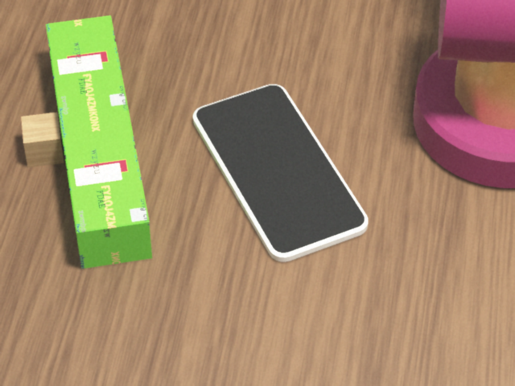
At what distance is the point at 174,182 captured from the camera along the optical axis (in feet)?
3.477

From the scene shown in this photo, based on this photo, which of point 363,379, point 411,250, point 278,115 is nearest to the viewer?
point 363,379

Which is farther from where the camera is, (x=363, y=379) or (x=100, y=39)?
(x=100, y=39)

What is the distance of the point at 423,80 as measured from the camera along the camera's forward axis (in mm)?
1074

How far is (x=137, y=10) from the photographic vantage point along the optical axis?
117.1 cm

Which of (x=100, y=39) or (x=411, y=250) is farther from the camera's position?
(x=100, y=39)

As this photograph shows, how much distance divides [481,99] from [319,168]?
0.392 feet

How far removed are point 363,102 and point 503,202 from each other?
0.131 m

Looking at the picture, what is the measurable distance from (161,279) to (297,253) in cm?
9.1

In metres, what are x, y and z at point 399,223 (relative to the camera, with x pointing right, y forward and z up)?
(0.096, 1.036, -0.021)

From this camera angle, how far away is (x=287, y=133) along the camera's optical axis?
3.538 feet

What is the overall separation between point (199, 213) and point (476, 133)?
0.640 ft

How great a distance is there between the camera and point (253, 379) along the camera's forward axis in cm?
95.6

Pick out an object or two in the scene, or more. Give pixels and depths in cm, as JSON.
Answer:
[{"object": "phone", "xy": [279, 173], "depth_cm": 105.4}, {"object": "box", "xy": [98, 144], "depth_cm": 103.0}]

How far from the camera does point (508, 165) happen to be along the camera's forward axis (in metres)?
1.033

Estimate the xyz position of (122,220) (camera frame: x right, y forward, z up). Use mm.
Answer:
(-87, 987, -18)

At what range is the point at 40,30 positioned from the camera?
115.7 cm

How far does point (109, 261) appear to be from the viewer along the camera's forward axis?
1011 mm
